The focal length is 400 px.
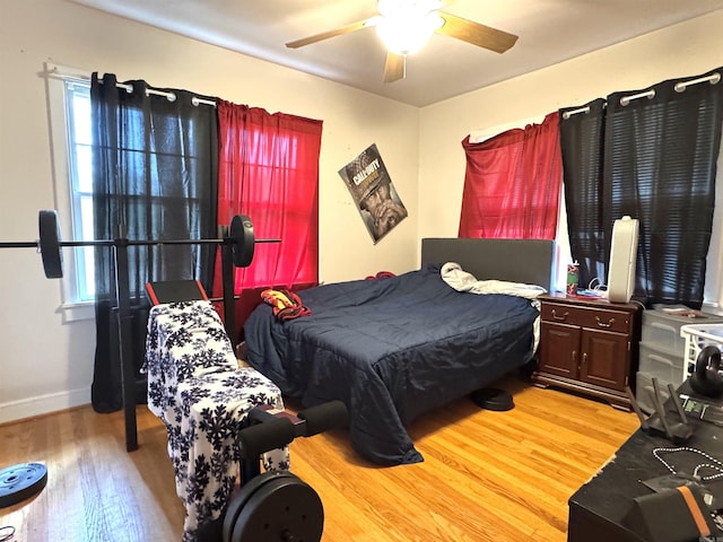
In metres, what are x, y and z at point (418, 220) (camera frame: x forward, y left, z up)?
(4.86, -0.70, 0.61)

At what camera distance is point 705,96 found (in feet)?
8.66

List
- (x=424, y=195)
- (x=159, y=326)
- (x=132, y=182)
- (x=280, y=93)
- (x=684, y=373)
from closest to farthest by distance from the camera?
(x=159, y=326), (x=684, y=373), (x=132, y=182), (x=280, y=93), (x=424, y=195)

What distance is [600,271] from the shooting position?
10.6 feet

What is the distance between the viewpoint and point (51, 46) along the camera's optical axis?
2.55m

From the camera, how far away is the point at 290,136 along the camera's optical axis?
3.59 metres

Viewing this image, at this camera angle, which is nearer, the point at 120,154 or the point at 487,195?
the point at 120,154

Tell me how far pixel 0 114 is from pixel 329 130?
2.47 m

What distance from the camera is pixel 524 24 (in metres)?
2.82

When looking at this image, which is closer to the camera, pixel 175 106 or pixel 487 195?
pixel 175 106

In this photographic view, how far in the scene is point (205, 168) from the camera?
306 cm

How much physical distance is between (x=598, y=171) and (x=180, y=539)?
11.8 ft

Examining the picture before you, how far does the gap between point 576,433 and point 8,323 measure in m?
3.62

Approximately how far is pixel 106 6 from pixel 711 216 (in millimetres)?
4261

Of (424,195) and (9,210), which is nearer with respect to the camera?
(9,210)

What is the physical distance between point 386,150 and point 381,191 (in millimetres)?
471

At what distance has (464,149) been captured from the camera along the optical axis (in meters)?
4.26

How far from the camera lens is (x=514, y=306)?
3166 mm

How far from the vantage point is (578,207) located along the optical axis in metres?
3.31

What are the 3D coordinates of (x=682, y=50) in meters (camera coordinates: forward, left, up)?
(2.81, -2.27, 1.56)

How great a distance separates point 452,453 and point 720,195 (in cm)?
252

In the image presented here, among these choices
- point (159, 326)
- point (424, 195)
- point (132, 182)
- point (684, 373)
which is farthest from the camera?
point (424, 195)

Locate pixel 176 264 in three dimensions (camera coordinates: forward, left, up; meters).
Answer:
(2.95, 1.37, 0.05)
